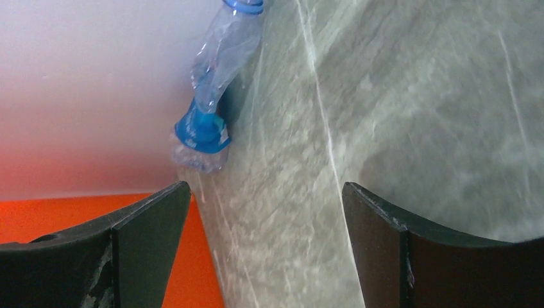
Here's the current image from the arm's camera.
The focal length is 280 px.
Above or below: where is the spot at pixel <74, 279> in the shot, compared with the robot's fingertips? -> The spot at pixel <74, 279> appears below the robot's fingertips in the shot.
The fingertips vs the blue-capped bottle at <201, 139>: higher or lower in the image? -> The fingertips are lower in the image.
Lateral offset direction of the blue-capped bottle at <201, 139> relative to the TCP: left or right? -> Left!
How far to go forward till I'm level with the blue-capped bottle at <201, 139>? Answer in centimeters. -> 9.5 cm in the pointing direction.
